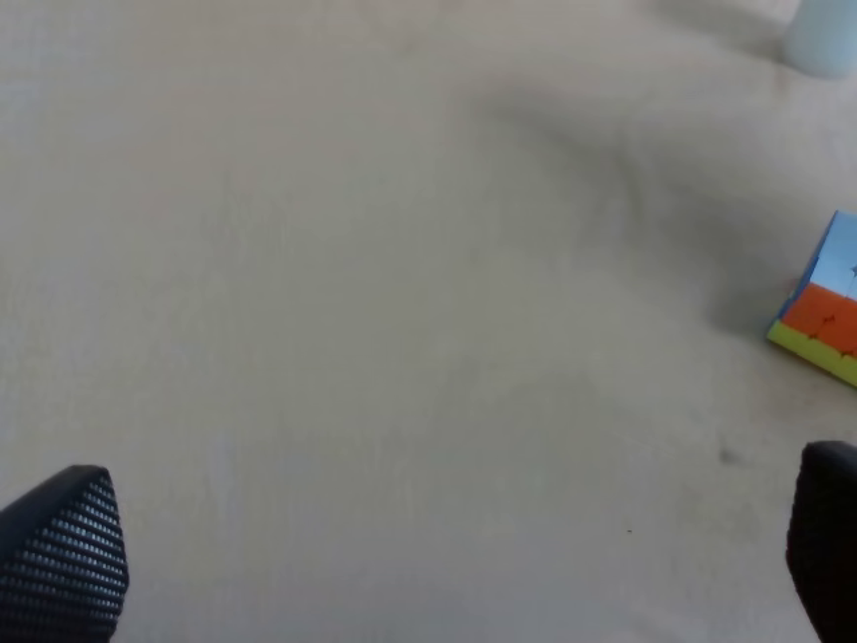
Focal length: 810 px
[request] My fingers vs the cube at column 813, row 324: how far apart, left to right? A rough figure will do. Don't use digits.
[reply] right by nineteen centimetres
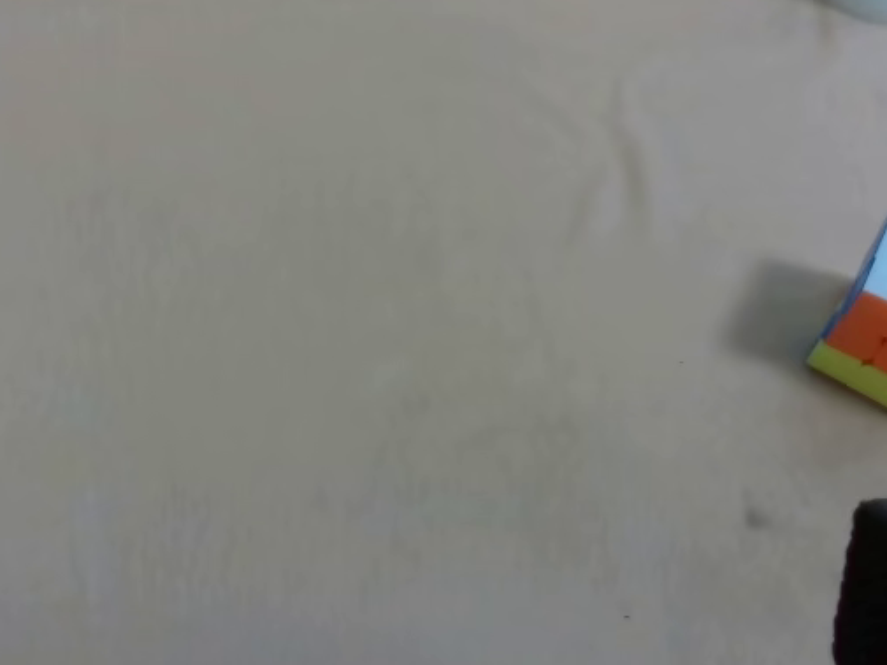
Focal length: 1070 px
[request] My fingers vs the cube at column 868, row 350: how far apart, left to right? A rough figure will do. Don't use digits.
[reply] right by nineteen centimetres
